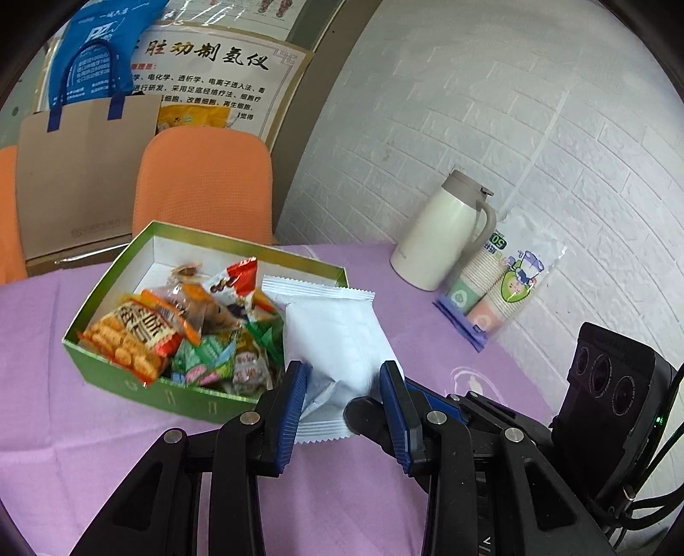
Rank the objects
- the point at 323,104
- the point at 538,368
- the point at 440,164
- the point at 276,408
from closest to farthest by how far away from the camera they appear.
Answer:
the point at 276,408 → the point at 538,368 → the point at 440,164 → the point at 323,104

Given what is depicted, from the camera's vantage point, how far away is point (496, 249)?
435 mm

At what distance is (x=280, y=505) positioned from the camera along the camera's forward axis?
0.563 ft

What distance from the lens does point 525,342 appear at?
0.48 metres

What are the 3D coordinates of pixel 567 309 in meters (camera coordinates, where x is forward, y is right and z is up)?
(0.396, 0.462, -0.018)

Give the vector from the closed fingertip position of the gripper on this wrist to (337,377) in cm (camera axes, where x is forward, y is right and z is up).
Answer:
(-1.8, -0.2, 0.1)

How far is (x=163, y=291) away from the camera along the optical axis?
17.5 cm

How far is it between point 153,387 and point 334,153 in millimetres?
885

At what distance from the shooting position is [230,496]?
0.150 ft

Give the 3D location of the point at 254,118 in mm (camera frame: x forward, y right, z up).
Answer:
(738, -320, 650)

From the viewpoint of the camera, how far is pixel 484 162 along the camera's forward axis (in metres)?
0.47

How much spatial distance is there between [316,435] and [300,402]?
0.03 meters

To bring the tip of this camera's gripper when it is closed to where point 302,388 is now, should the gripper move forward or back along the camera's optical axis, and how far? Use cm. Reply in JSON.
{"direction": "back", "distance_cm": 2.2}

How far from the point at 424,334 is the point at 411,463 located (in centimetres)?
39.4

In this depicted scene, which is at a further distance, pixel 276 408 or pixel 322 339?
pixel 322 339

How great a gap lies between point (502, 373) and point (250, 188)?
71.5 cm

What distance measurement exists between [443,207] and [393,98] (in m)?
0.44

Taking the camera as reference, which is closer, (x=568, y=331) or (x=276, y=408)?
(x=276, y=408)

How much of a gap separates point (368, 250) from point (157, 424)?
520 mm

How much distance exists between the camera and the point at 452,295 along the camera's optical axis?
20.09 inches

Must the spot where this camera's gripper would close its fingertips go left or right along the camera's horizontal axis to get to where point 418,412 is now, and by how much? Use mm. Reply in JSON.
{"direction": "right", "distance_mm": 27}

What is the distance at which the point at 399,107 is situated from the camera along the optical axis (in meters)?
0.59

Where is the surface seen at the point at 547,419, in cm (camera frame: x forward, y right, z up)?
(39.2, 43.4, -25.4)

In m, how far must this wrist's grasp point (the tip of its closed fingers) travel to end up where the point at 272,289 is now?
0.06

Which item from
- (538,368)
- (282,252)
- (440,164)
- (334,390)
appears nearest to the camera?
(334,390)

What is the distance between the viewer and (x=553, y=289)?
416 millimetres

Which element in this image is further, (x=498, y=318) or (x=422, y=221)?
(x=422, y=221)
